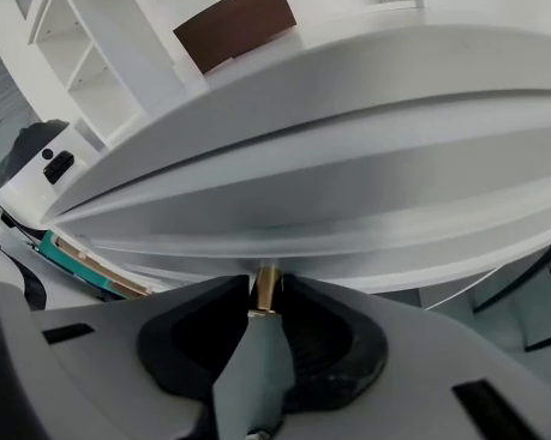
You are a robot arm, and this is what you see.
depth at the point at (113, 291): 24 in
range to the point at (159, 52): 14 in
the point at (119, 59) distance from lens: 10 in
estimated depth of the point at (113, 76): 16 in
